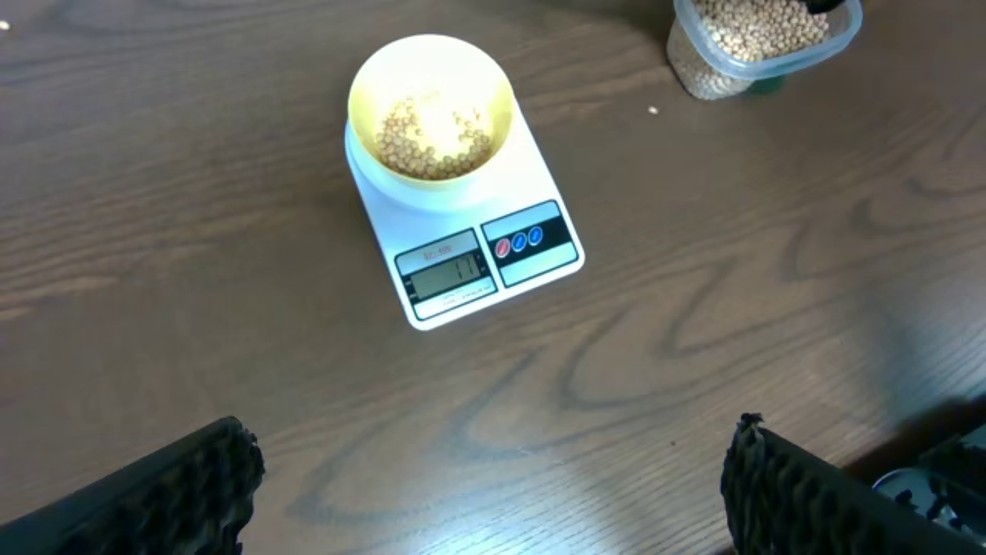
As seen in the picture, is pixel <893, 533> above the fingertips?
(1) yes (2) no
(2)

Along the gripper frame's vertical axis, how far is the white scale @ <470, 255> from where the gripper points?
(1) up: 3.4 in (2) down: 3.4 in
(2)

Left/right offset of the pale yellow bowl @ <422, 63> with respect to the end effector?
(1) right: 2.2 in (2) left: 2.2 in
(2)

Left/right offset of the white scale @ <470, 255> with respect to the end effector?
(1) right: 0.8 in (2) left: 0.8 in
(2)

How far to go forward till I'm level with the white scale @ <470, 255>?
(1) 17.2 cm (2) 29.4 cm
(2)

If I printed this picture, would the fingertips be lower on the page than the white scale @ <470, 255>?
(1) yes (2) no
(1)

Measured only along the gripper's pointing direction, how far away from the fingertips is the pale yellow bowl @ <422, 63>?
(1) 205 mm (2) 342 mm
(2)

